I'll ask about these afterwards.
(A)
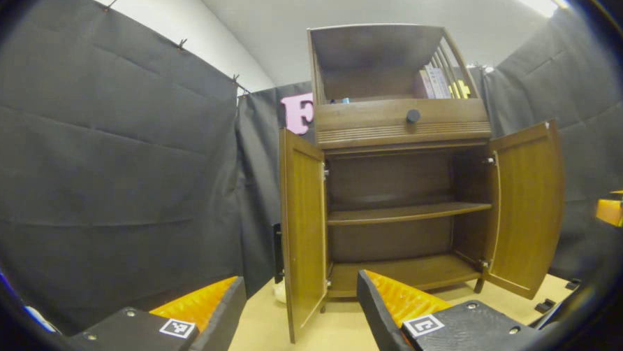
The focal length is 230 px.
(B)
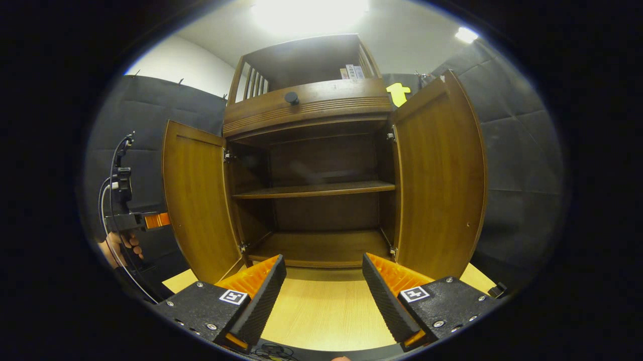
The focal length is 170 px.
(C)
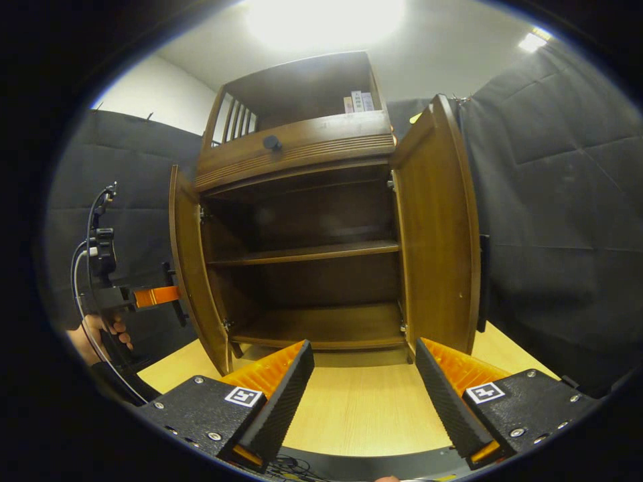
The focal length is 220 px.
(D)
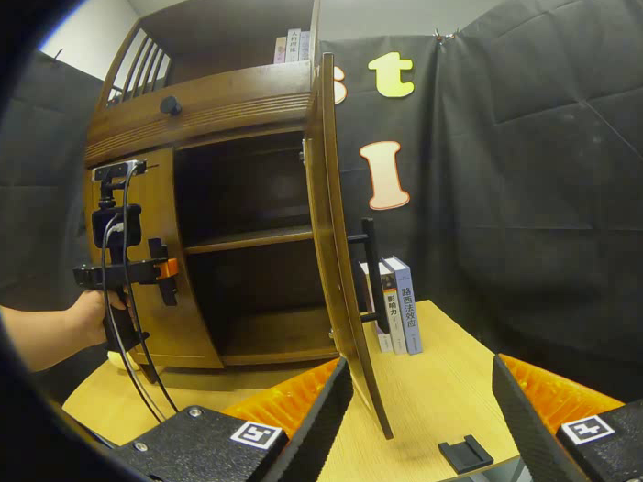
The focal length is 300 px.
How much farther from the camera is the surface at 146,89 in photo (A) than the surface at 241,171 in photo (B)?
30.8 centimetres
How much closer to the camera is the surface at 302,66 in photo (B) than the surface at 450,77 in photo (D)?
29.0 centimetres
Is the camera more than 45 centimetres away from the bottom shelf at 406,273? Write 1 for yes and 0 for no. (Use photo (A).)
1
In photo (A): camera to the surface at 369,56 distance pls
Around 101.4 centimetres
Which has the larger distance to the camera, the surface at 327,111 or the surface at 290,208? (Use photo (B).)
The surface at 290,208
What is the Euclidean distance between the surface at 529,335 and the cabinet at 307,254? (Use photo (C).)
Around 85.9 centimetres
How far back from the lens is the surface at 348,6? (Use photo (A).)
Around 202.0 centimetres
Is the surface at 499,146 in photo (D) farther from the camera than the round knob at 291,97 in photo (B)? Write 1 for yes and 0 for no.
1
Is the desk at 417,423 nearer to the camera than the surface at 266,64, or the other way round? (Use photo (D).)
The desk at 417,423
